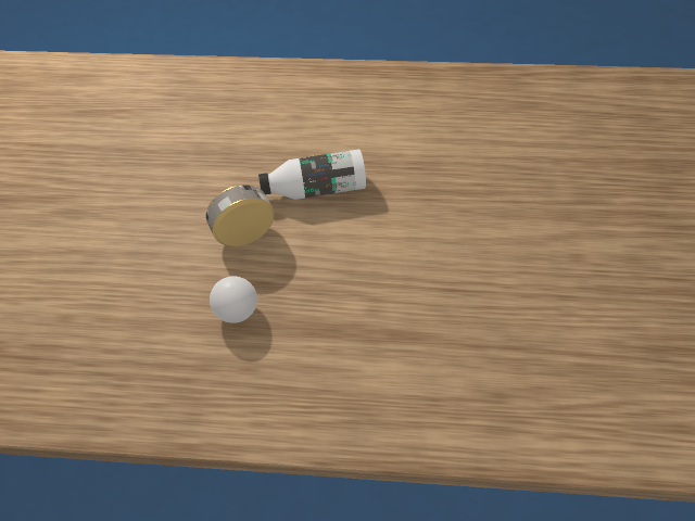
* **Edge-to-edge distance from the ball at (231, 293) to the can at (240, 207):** 0.06 m
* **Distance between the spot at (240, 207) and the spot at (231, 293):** 0.12 m
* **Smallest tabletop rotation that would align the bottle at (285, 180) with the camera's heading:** 81°
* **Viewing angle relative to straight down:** 36°
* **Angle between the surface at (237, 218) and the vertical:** 0°
